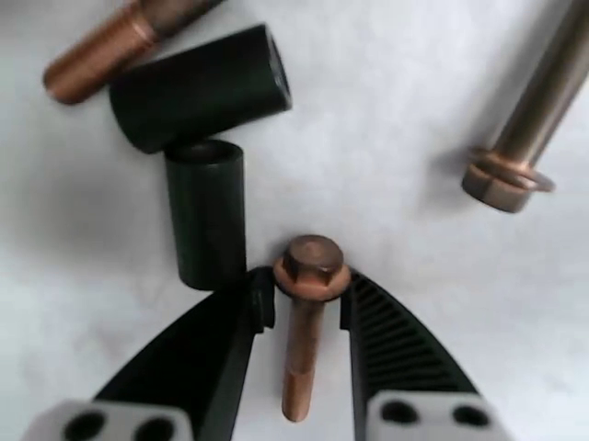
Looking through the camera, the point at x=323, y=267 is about 12 centimeters away.
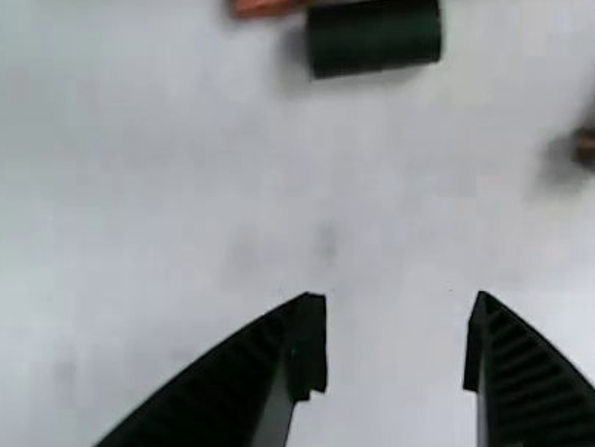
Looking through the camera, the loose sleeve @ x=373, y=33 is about 17 centimeters away.
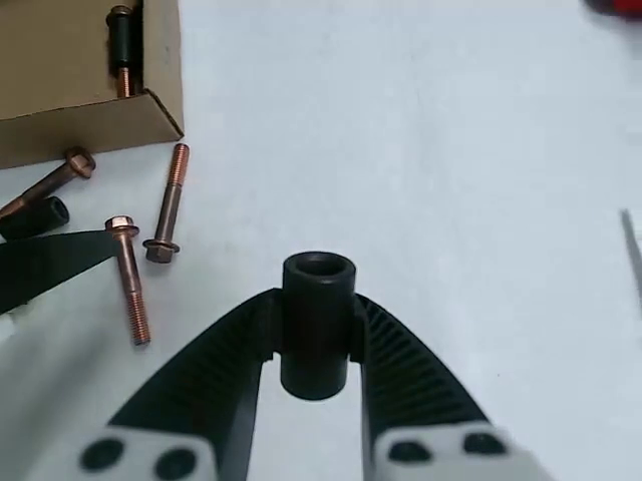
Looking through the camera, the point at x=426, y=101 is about 29 centimeters away.
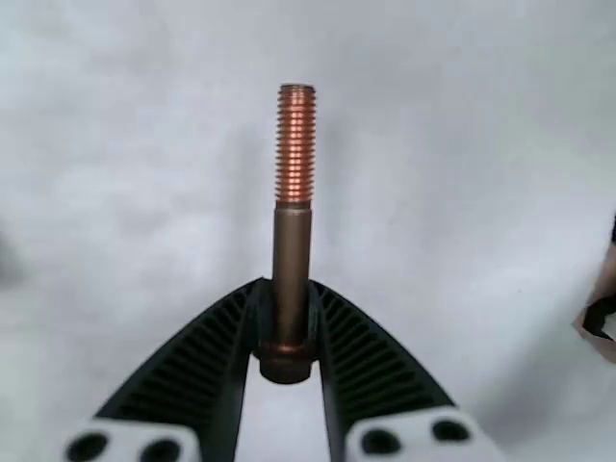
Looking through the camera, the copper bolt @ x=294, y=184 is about 12 centimeters away.
